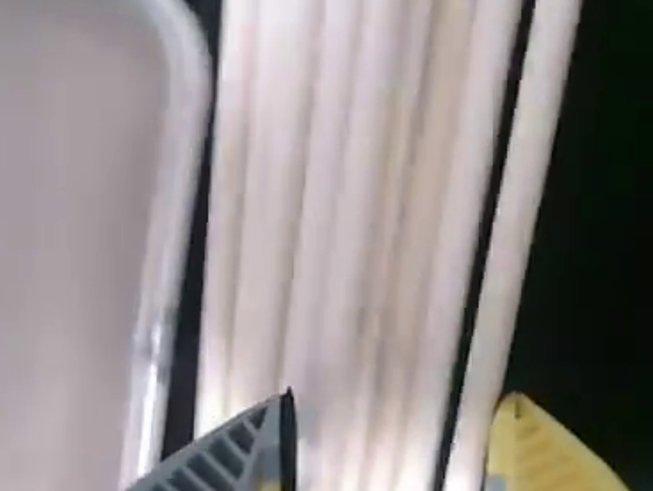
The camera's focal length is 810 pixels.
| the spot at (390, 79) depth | 118 mm |
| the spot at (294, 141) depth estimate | 125 mm |
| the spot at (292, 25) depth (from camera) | 122 mm |
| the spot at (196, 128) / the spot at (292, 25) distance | 30 mm |
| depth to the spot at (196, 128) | 143 mm |
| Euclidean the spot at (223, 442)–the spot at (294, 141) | 47 mm |
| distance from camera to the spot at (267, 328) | 133 mm |
